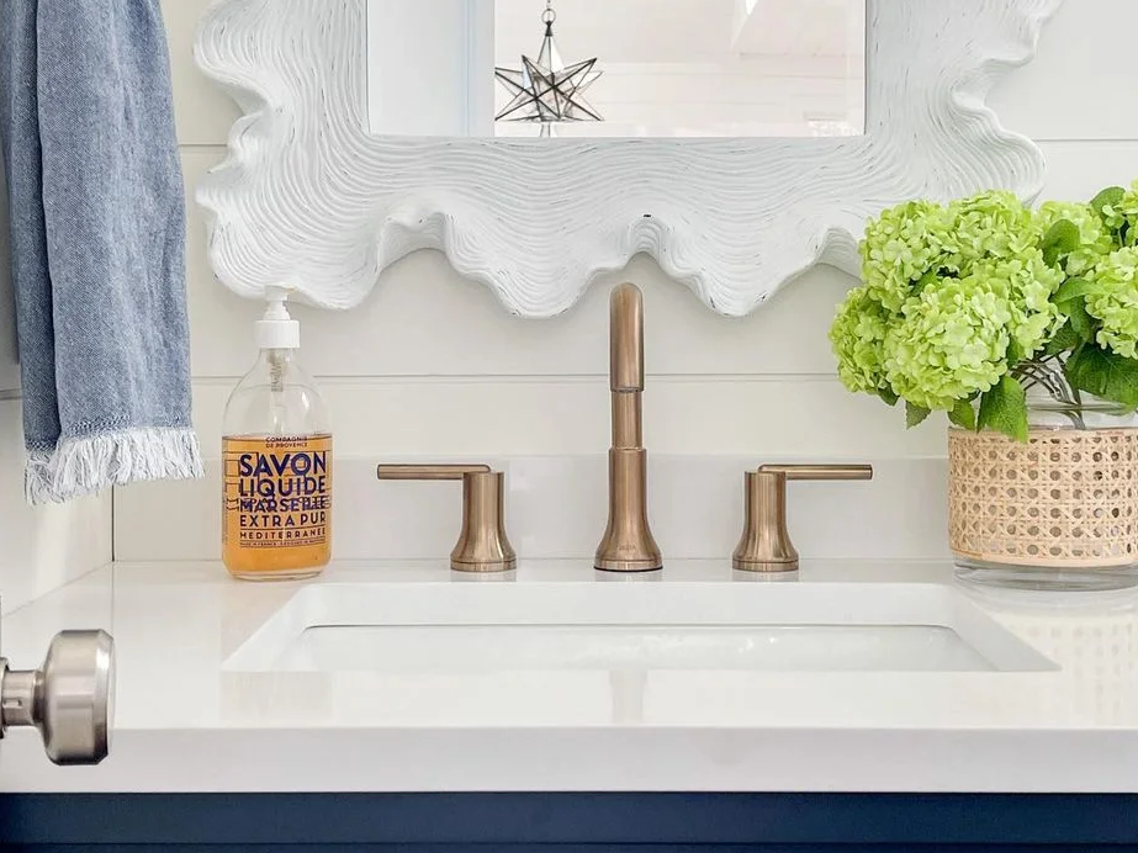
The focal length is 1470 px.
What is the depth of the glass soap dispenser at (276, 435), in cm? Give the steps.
Edge pixels: (276, 289), (276, 580)
Physical size ≈ 23.3 cm
Size in pixels = 580 - 289 = 291 px
Depth = focal length · physical size / size in pixels = 1470 · 23.3 / 291 = 117.7 cm
